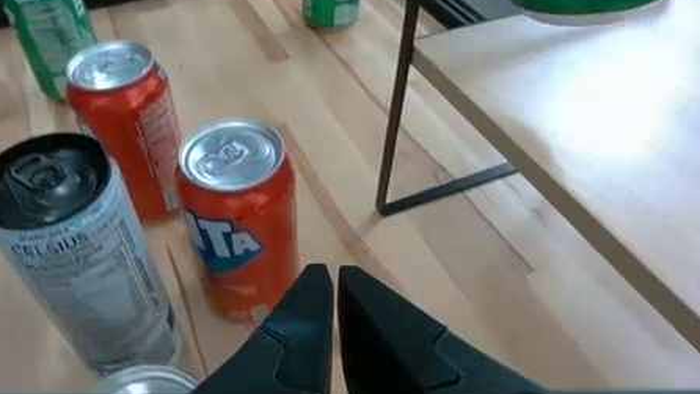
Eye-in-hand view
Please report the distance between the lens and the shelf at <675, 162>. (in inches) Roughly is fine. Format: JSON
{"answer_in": 9}
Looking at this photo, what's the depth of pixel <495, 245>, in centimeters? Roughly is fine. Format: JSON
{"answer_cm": 38}
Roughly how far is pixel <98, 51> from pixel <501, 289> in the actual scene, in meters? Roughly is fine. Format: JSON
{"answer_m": 0.31}
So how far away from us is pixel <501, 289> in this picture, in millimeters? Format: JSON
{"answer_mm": 359}
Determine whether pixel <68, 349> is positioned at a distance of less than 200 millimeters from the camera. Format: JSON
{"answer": false}
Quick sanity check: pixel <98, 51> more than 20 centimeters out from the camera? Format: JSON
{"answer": true}
